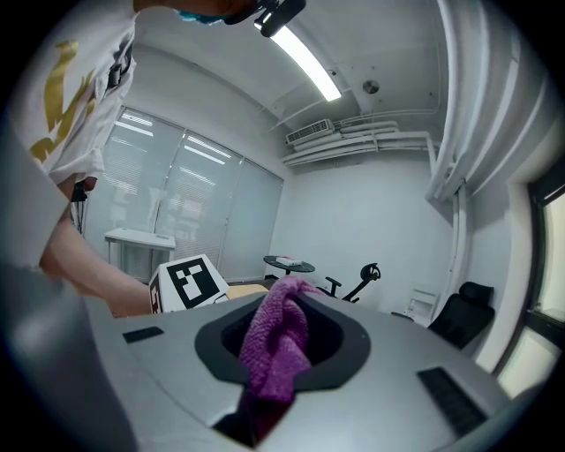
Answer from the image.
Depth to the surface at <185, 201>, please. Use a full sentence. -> From the lens, the surface at <185, 201> is about 68.6 inches away.
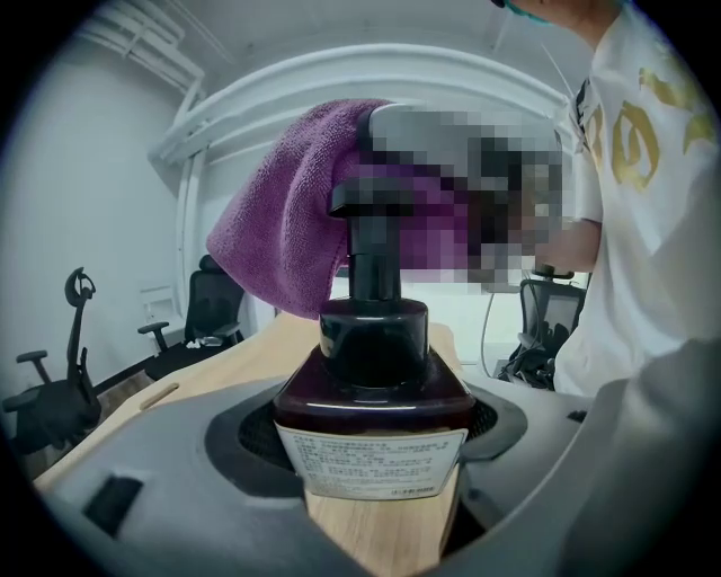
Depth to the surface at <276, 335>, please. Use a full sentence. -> From the lens, the surface at <276, 335> is about 22.1 inches away.
